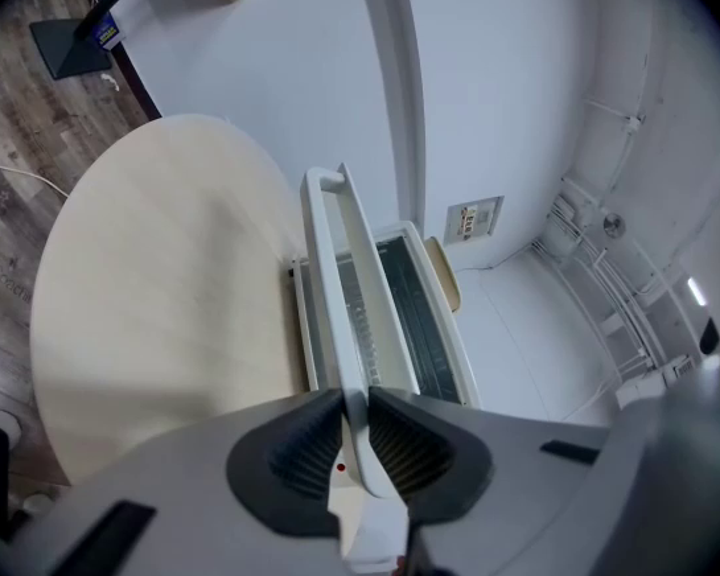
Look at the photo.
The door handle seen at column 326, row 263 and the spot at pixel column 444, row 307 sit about 22.5 centimeters from each other.
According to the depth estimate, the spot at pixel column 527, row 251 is 203.3 centimeters from the camera.
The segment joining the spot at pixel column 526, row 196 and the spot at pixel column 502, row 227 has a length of 37.3 centimeters.
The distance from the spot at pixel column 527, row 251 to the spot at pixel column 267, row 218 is 280.9 centimeters.
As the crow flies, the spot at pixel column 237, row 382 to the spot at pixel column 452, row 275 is 36.6 centimeters.
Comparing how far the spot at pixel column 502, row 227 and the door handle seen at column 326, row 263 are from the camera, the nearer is the door handle seen at column 326, row 263.
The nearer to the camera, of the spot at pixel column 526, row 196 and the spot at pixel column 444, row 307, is the spot at pixel column 444, row 307.
